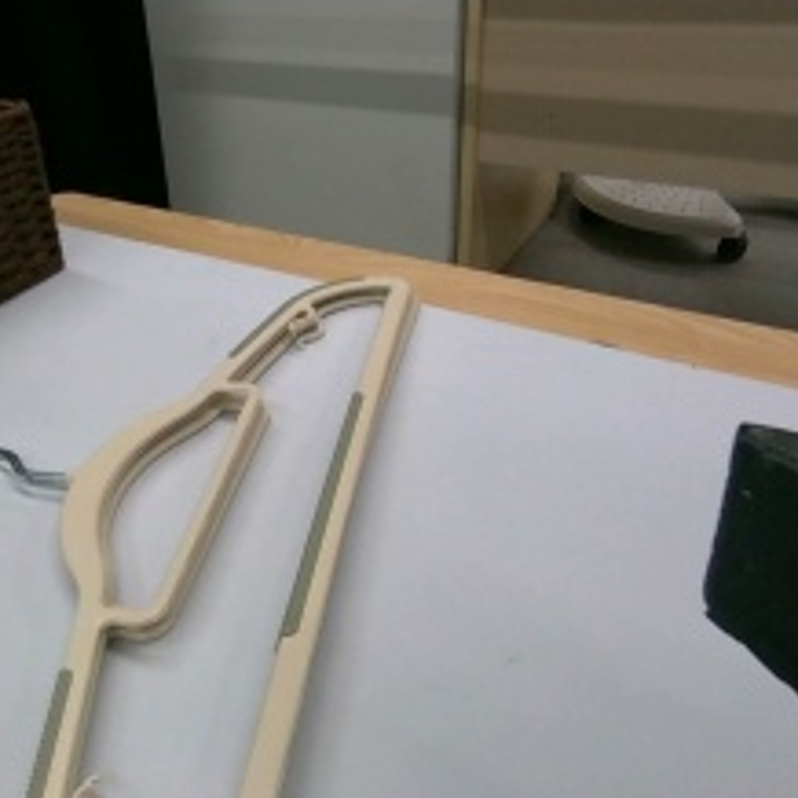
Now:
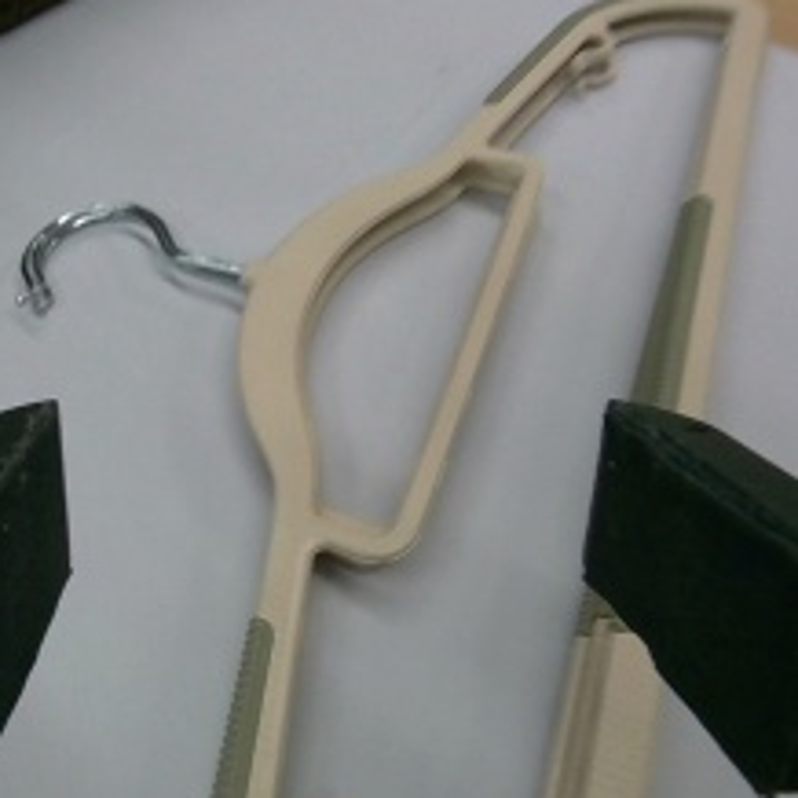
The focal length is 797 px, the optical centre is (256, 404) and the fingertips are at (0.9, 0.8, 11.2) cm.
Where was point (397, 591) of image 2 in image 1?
[165, 653]
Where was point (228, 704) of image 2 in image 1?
[43, 725]
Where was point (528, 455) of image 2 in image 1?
[253, 560]
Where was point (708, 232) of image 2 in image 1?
[359, 412]
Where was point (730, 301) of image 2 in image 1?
[381, 455]
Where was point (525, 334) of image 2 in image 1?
[254, 491]
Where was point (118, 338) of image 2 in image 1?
out of view
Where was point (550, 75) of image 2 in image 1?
[276, 335]
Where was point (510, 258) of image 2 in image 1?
[236, 443]
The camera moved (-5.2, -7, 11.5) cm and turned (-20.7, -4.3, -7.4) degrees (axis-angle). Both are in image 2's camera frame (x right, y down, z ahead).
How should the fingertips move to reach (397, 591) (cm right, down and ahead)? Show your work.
Match in image 1: (165, 653)
Lens distortion: small
Corrected for the turn = (165, 653) rotated by (20.7, 4.3, 7.4) degrees = (217, 348)
Shift in y = 348 - 591 = -243 px
Pixels from centre = 348 - 404 = -56 px
Depth = (focal length · move down - pixels from centre · move ahead) / shift = (797 · (-7) - (-56) · 11.5) / (-243) = (-5579 - (-644)) / (-243) = -4935 / (-243) = 20.3 cm
Right of the camera = (x - centre x) · depth / focal length = (397 - 256) · 20.3 / 797 = 3.6 cm
Down from the camera = (y - centre y) · depth / focal length = (591 - 404) · 20.3 / 797 = 4.8 cm
From the fingertips = (right, down, depth) - fingertips = (3.6, 4.8, 20.3) - (0.9, 0.8, 11.2) = (2.7, 4.0, 9.1) cm
Between the fingers? no
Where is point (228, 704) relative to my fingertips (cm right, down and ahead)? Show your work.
Match in image 1: (43, 725)
Lens distortion: small
Corrected for the turn = (43, 725) rotated by (20.7, 4.3, 7.4) degrees = (100, 396)
Shift in y = 396 - 704 = -308 px
Pixels from centre = 396 - 404 = -8 px
Depth = (focal length · move down - pixels from centre · move ahead) / shift = (797 · (-7) - (-8) · 11.5) / (-308) = (-5579 - (-92)) / (-308) = -5487 / (-308) = 17.8 cm
Right of the camera = (x - centre x) · depth / focal length = (228 - 256) · 17.8 / 797 = -0.6 cm
Down from the camera = (y - centre y) · depth / focal length = (704 - 404) · 17.8 / 797 = 6.7 cm
From the fingertips = (right, down, depth) - fingertips = (-0.6, 6.7, 17.8) - (0.9, 0.8, 11.2) = (-1.5, 5.9, 6.6) cm
Between the fingers? no
